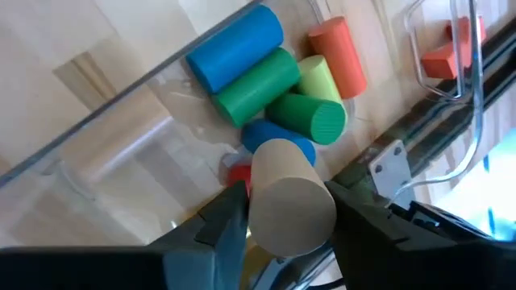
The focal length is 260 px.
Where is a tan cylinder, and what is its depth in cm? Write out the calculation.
Location: (291, 197)
Endpoints: (251, 196), (334, 200)
Span in pixels = √((334 - 251)² + (200 - 196)²) = 83 px
Real span ≈ 2.7 cm
Distance from the camera = focal length × real span / span in pixels = 260 × 2.7 / 83 = 8.5 cm
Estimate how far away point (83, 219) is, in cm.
18.4
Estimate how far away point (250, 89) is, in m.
0.178
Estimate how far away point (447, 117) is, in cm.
32.1
